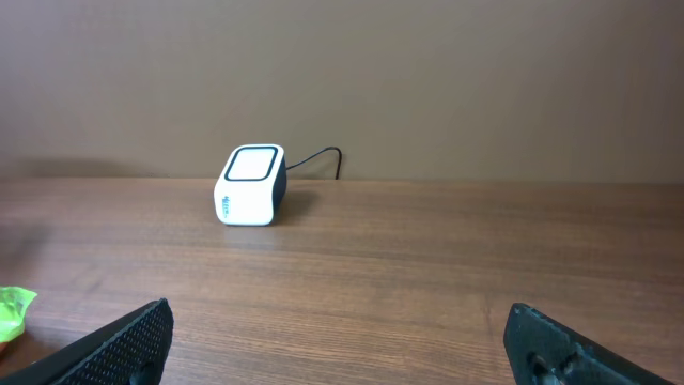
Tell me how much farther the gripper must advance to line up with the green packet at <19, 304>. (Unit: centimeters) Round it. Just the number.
17
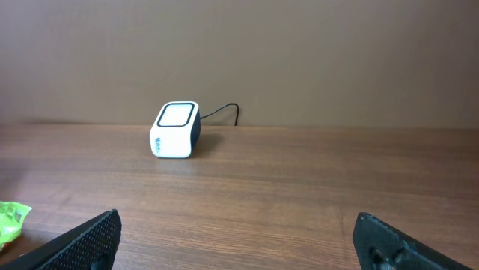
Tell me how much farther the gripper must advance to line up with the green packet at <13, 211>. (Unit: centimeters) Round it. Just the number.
17
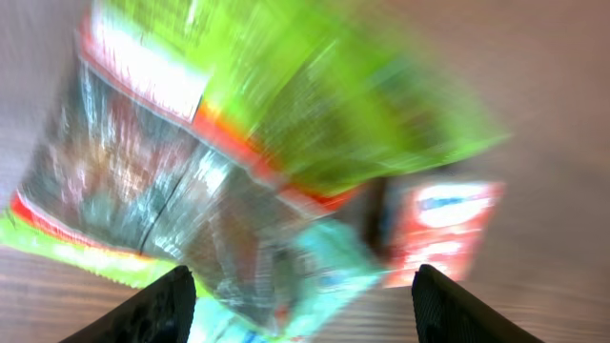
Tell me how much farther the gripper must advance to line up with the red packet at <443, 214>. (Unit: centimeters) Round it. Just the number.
8
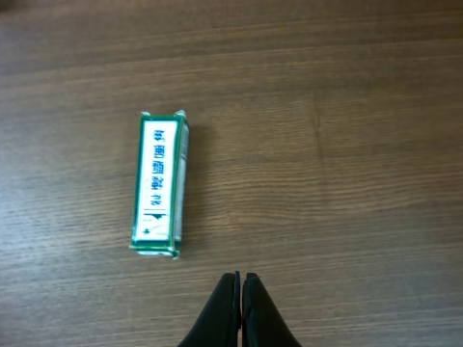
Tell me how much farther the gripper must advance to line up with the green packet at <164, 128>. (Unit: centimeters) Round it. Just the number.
14
